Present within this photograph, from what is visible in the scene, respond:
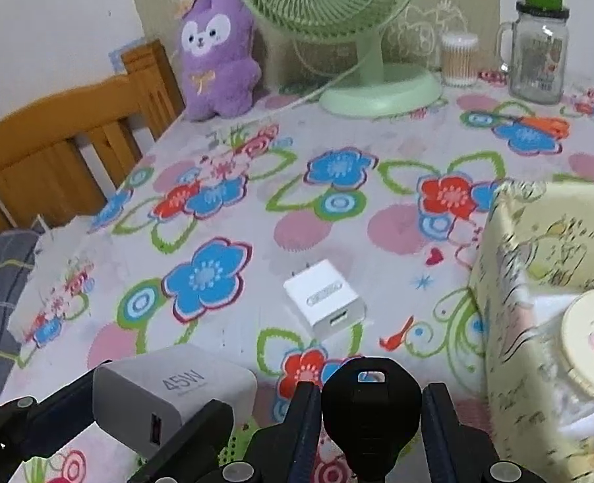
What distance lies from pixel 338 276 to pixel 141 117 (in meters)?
0.655

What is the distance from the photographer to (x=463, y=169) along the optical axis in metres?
0.381

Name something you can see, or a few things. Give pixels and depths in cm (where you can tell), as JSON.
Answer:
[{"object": "purple plush", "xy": [215, 53], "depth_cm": 55.9}, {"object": "black-headed key", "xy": [370, 422], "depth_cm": 11.0}, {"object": "wooden headboard", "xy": [44, 158], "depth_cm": 82.5}, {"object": "cotton-swab tub", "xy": [459, 59], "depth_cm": 51.4}, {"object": "glass jar", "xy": [538, 46]}]

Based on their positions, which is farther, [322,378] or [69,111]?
[69,111]

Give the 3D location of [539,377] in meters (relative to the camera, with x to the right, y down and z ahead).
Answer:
(0.084, 0.047, 0.118)

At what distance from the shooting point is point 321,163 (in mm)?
441

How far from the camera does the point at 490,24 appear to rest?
529mm

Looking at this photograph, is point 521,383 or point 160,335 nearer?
point 521,383

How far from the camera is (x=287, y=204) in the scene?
0.400 metres

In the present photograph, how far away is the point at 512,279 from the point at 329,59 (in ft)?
1.904

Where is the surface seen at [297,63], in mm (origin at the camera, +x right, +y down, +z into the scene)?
(-10, -304, 650)

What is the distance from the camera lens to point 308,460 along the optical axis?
91mm

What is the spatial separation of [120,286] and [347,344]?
0.240 m

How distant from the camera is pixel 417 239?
0.321m

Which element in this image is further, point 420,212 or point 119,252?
point 119,252

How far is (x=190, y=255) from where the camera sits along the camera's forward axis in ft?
1.253

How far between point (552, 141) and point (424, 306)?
285 mm

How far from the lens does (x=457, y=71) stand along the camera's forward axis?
52.9 cm
